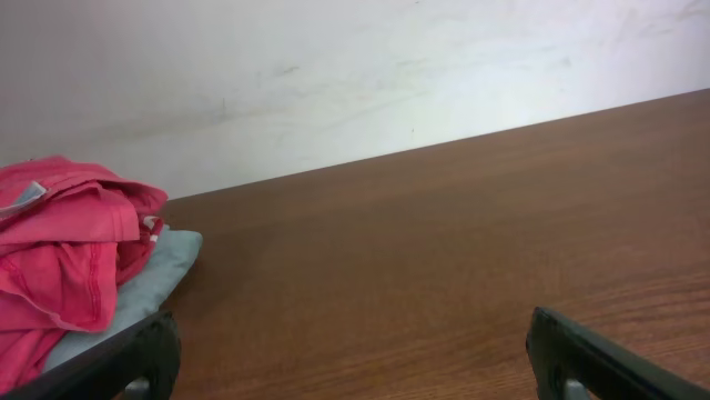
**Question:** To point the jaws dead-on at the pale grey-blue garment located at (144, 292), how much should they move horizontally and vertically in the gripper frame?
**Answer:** 211 millimeters left, 167 millimeters down.

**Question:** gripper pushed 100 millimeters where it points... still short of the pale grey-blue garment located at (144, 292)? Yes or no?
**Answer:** Yes.

